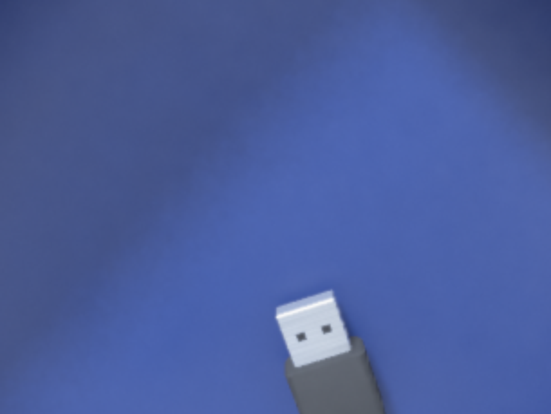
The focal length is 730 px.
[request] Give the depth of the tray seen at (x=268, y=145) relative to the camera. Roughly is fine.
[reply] Somewhere near 141 mm.
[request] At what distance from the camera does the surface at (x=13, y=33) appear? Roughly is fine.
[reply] 135 mm, roughly.
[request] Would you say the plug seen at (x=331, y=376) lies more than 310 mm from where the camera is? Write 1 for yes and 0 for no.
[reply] 0
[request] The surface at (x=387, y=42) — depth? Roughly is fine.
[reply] Estimated at 135 mm.
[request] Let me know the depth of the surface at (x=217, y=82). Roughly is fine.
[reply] Around 137 mm.
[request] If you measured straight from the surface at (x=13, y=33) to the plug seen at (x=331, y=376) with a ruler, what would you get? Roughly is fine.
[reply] 89 mm
